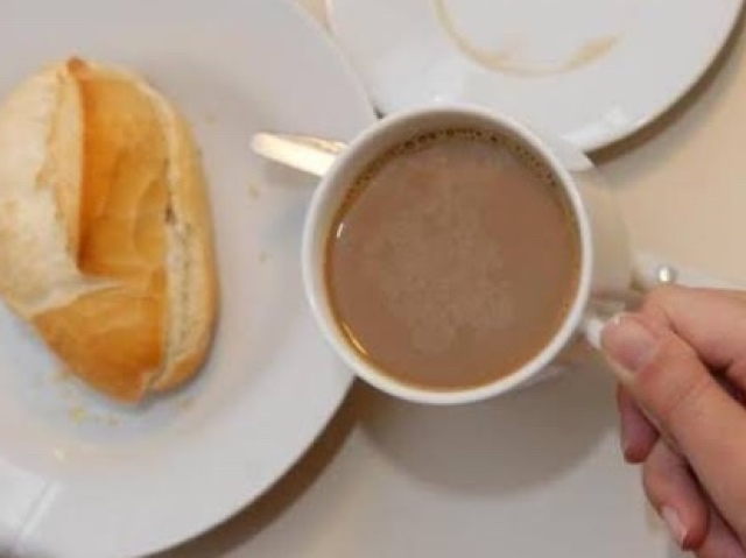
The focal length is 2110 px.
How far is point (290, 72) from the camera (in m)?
0.691
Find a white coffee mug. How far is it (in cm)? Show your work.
Location: (581, 197)
Opposite edges: (305, 227), (630, 255)
Size in the image = sqrt((630 - 305)^2 + (255 - 227)^2) = 326 px
True size: about 9.4 cm
Distance = focal length * true size / size in the image = 2110 * 9.4 / 326 = 60.8 cm
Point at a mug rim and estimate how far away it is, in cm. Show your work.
Location: (323, 231)
Opposite edges: (316, 186), (572, 336)
Size in the image = sqrt((572 - 316)^2 + (336 - 186)^2) = 297 px
True size: about 8.6 cm
Distance = focal length * true size / size in the image = 2110 * 8.6 / 297 = 61.1 cm
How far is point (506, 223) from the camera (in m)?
0.613
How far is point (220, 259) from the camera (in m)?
0.707
